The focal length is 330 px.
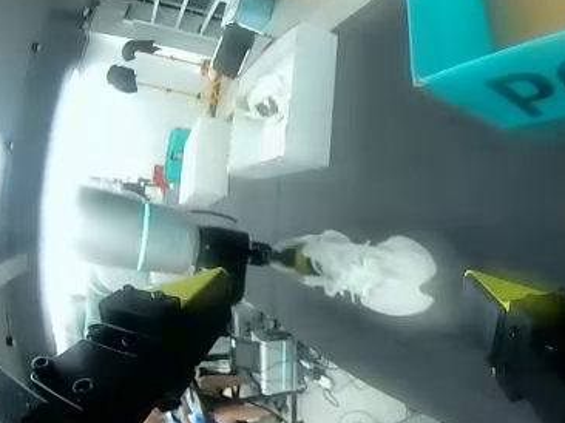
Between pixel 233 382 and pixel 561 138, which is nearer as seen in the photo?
pixel 561 138

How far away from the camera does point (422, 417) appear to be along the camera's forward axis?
105.4 cm

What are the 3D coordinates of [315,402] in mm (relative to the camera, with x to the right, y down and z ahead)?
(159, 1352, 2016)

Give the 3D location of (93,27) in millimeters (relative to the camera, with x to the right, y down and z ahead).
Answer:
(-3135, -2597, 3868)

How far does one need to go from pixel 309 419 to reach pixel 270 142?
6.998ft

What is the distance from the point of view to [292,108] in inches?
22.89

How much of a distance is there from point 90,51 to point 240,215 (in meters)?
4.657

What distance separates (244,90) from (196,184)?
48.8cm

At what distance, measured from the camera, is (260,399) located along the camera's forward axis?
2050mm

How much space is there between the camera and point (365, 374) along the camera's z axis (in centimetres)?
49.4

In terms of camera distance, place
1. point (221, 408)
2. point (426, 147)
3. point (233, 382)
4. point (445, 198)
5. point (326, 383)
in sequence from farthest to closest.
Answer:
point (233, 382) → point (221, 408) → point (326, 383) → point (426, 147) → point (445, 198)

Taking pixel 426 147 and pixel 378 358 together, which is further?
pixel 378 358

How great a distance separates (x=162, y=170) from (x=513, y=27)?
4231mm

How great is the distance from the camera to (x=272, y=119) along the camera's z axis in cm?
87.5

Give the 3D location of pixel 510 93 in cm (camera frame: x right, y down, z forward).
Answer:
(18.1, -9.1, 20.1)

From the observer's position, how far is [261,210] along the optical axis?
923 millimetres

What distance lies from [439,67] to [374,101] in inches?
10.75

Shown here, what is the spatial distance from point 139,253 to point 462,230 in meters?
0.404

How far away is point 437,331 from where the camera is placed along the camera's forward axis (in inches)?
14.62

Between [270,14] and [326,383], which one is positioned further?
[270,14]

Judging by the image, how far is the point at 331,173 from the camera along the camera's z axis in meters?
0.615

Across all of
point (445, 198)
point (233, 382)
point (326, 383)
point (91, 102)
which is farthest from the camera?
point (91, 102)

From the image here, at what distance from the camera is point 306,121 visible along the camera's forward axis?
59.6 centimetres
